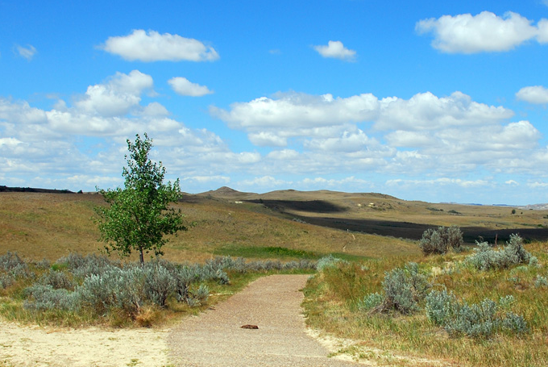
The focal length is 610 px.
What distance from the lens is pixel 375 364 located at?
837 cm

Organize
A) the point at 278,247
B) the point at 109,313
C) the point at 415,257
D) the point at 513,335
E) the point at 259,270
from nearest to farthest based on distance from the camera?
the point at 513,335 < the point at 109,313 < the point at 415,257 < the point at 259,270 < the point at 278,247

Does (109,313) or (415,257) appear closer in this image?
(109,313)

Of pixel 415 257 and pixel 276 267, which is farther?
pixel 276 267

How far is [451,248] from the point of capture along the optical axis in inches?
1032

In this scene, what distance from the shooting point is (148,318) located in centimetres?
1227

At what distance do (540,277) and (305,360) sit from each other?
7.75 meters

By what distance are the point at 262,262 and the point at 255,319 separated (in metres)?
18.1

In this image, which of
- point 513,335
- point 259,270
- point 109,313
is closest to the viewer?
point 513,335

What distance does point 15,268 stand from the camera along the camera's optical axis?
71.8 feet

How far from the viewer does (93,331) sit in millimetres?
11562

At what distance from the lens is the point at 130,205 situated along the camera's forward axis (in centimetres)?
2310

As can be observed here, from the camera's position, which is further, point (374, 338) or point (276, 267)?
point (276, 267)

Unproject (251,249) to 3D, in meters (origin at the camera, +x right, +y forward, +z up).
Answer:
(-1.55, 43.16, -4.68)

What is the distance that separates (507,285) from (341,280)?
5.13 metres

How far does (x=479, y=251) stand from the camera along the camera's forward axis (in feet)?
59.3

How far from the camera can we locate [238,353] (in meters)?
9.15

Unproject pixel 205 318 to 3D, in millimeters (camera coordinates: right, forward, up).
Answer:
(-1476, 13324, -2932)

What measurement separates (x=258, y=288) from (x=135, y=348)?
10048 millimetres

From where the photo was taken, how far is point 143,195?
76.0 ft

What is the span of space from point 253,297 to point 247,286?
2.87 metres

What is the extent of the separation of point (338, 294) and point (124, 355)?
720 centimetres

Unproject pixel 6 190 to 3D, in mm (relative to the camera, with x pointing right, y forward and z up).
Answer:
(-32139, 78513, -1169)
